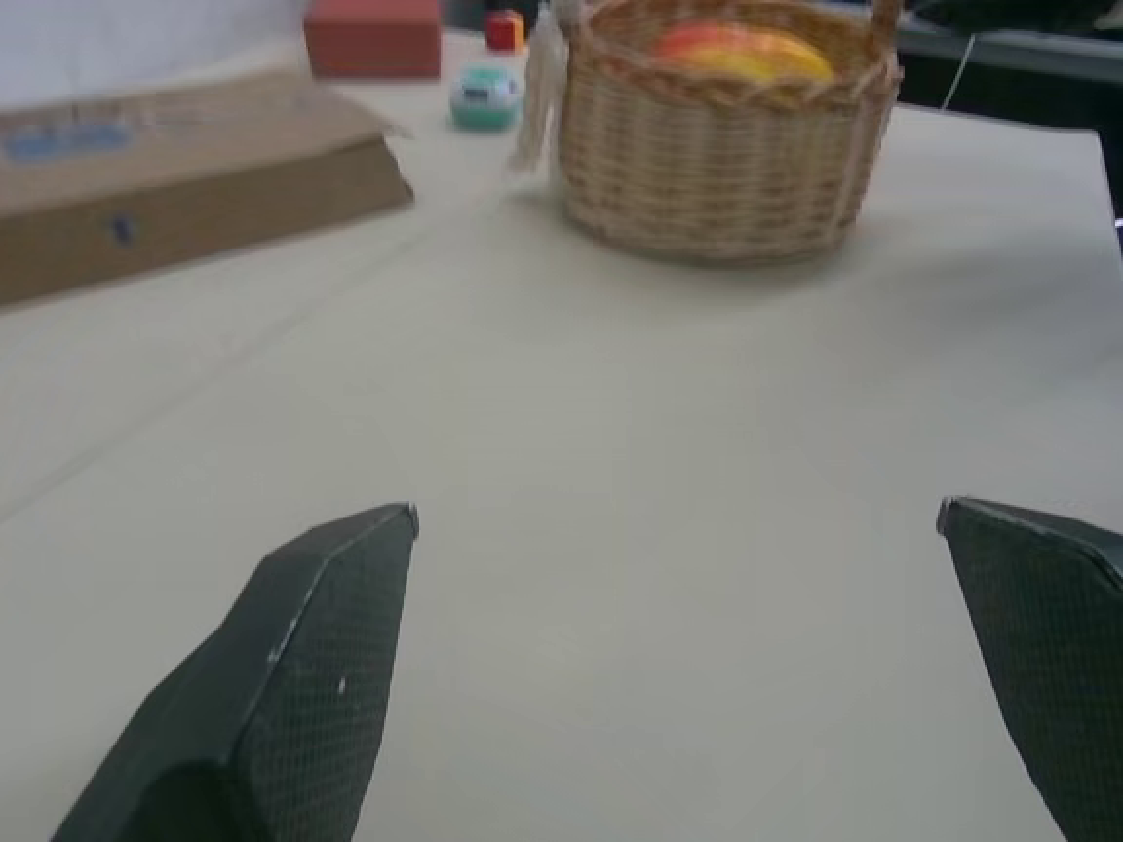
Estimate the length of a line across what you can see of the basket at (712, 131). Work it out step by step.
Real size ≈ 17.3 cm
Edge pixels: (560, 131), (882, 131)
Size in pixels = 882 - 560 = 322 px
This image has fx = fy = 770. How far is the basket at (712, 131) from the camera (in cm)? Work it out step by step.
Depth = focal length × real size / size in pixels = 770 × 17.3 / 322 = 41.4 cm
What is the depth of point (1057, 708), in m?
0.076
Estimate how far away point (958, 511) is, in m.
0.100
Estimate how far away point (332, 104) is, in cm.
48.7
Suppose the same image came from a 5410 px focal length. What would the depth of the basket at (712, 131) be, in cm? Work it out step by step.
Depth = focal length × real size / size in pixels = 5410 × 17.3 / 322 = 290.7 cm
